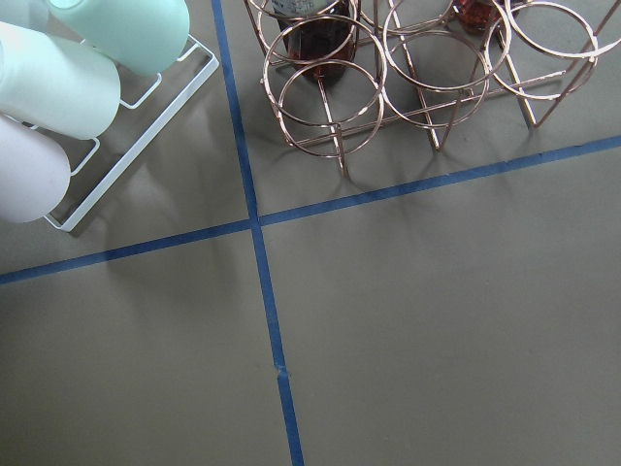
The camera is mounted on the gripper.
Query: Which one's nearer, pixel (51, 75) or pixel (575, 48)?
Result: pixel (51, 75)
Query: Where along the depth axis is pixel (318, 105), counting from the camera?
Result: 43.6 cm
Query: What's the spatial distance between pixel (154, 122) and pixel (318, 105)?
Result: 16.1 cm
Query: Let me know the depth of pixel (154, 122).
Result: 44.2 cm
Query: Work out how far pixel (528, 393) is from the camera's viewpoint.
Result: 36.7 cm
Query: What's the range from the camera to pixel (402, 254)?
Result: 40.1 cm
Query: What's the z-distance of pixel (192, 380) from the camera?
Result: 40.2 cm
